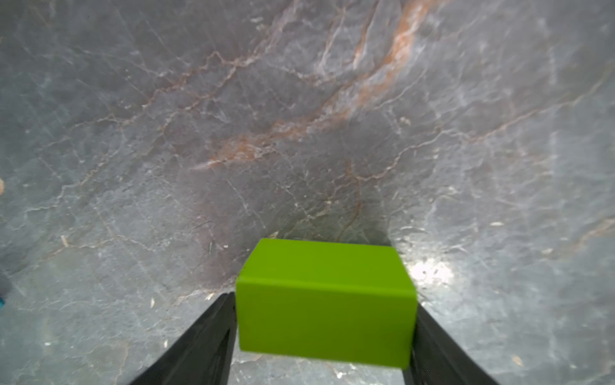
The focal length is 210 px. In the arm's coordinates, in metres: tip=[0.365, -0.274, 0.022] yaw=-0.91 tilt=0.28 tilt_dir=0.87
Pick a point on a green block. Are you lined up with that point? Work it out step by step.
Green block: at (325, 300)
Going straight down, the gripper lands at: (310, 308)
Offset right in the image ~ 0.007 m
Offset up in the image ~ 0.017 m
Image right, in the arm's axes = (cos(yaw), sin(yaw)) = (cos(-0.91), sin(-0.91)) = (0.614, -0.790)
Image up, in the arm's axes = (-sin(yaw), cos(yaw)) = (0.790, 0.614)
Move = offset right * image right + offset up * image up = 0.007 * (0.614, -0.790) + 0.017 * (0.790, 0.614) = (0.018, 0.005) m
New position = tip + move = (0.365, -0.274) + (0.018, 0.005) = (0.383, -0.269) m
Length of the move = sqrt(0.018**2 + 0.005**2) = 0.019 m
Lined up (within 0.02 m)? 0.019 < 0.02, so yes
